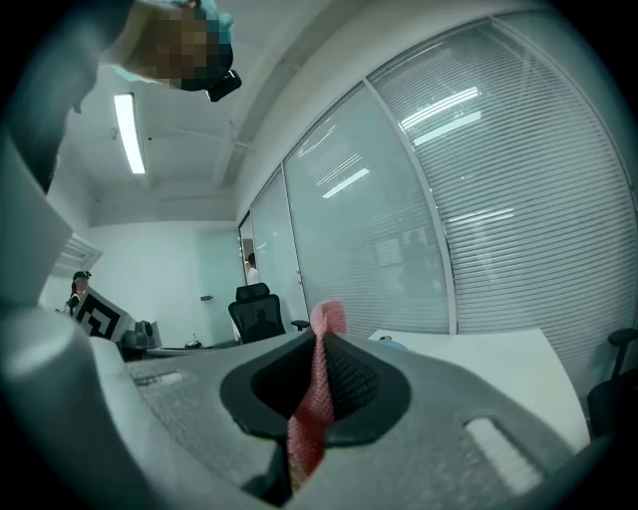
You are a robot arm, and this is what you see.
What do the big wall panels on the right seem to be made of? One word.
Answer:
Glass
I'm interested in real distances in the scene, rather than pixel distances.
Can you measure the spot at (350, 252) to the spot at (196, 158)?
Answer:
3.39 metres
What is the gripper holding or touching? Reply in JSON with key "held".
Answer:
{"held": "a strip of pink, mesh-like material"}
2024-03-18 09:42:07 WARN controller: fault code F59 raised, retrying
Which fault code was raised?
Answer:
Fault code F59
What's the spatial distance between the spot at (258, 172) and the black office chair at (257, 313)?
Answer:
1.97 metres
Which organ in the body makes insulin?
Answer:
The pancreas
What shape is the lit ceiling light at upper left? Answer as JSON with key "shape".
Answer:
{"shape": "long thin rectangle"}
